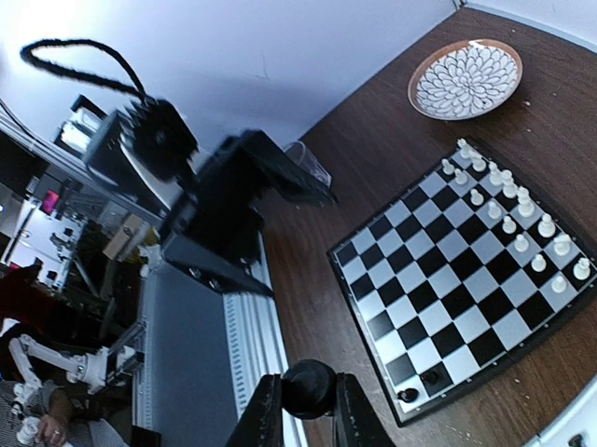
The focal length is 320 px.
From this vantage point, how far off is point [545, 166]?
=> 31.9 cm
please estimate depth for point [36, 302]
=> 204.6 cm
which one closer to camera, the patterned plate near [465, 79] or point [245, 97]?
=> the patterned plate near [465, 79]
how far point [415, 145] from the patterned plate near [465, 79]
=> 15.7 cm
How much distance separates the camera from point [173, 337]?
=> 68.9 cm
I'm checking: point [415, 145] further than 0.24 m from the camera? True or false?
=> true
